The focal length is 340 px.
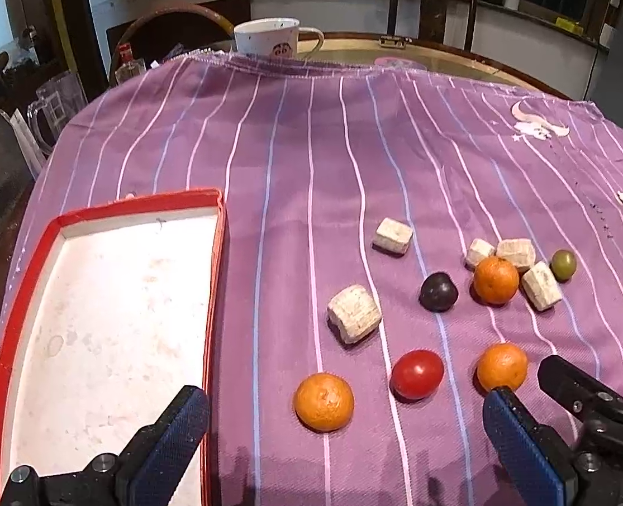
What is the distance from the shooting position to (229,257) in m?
0.274

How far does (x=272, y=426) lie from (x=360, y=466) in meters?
0.058

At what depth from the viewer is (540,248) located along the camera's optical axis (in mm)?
273

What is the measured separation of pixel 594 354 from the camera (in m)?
0.195

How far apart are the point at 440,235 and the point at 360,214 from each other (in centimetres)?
7.2

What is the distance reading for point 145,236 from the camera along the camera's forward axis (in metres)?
0.295

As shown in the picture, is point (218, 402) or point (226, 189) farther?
point (226, 189)

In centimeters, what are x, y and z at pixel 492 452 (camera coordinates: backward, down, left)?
(-16.5, 12.3, -11.1)

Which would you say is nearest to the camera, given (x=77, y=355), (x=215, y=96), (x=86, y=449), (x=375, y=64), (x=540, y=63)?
(x=86, y=449)

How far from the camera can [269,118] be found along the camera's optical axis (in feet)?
1.389

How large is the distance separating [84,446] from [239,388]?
12.9cm

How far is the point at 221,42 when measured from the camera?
725mm

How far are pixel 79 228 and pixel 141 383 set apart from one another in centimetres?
19.4

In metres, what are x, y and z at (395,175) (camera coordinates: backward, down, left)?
(-0.331, -0.079, -0.083)

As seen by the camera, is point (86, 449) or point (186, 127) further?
point (186, 127)

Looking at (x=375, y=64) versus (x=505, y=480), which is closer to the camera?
(x=505, y=480)

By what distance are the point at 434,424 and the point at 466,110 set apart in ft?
1.473

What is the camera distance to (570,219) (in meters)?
0.293

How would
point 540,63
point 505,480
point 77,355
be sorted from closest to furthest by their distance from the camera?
point 505,480, point 77,355, point 540,63

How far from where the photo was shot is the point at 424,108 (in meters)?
0.443

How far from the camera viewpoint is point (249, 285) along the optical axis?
255 mm

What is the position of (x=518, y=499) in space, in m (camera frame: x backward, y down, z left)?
(-0.142, 0.150, -0.125)

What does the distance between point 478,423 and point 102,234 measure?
365mm
